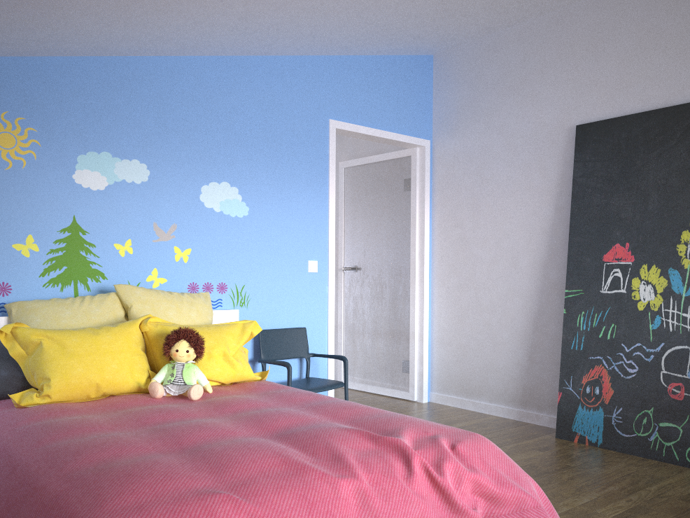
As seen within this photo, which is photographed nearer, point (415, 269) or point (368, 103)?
point (368, 103)

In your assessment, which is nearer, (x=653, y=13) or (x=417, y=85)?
(x=653, y=13)

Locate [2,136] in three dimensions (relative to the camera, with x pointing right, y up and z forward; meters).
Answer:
(-1.70, 0.61, 3.11)

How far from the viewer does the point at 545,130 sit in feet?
14.1

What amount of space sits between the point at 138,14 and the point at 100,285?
1.42 metres

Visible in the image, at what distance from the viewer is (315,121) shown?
4.35 metres

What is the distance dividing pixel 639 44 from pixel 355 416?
2.94 meters

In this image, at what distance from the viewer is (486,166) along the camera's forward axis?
4678 mm

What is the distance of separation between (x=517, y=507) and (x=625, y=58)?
300 centimetres

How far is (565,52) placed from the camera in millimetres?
4200

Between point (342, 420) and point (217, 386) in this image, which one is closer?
point (342, 420)

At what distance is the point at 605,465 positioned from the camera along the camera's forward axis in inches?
130

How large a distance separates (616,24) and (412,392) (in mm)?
2996

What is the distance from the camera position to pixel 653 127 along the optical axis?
369 cm

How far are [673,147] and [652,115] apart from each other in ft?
0.81

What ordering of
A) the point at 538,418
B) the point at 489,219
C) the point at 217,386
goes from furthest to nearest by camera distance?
the point at 489,219 → the point at 538,418 → the point at 217,386

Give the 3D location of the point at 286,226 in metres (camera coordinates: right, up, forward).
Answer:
(-0.39, 0.22, 4.17)

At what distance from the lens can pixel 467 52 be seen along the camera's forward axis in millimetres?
4849

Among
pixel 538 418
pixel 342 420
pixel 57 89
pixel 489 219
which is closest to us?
pixel 342 420

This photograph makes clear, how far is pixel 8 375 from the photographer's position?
272 cm

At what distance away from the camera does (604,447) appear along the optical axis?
3646 mm

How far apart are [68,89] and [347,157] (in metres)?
3.02

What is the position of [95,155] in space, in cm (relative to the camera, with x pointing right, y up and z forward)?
(-136, 56, 339)
